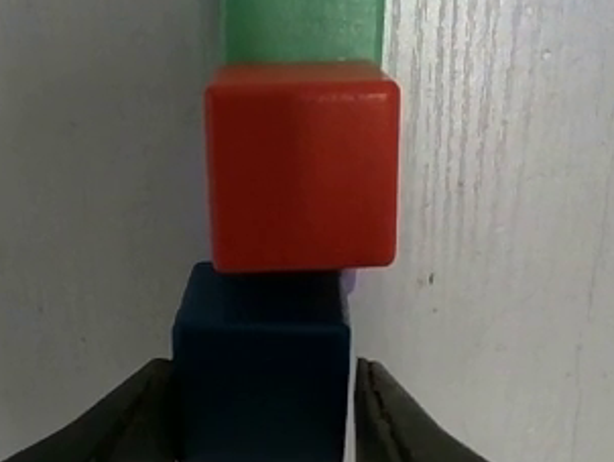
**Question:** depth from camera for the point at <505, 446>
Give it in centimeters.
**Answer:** About 20.9 centimeters.

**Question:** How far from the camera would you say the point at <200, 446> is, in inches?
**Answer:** About 5.4 inches.

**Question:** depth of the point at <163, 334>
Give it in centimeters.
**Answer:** About 19.5 centimeters.

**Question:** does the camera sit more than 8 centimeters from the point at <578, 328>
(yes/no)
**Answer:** Yes.

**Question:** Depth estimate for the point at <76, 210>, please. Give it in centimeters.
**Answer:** About 18.5 centimeters.

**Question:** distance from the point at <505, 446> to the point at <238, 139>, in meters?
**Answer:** About 0.129 meters.

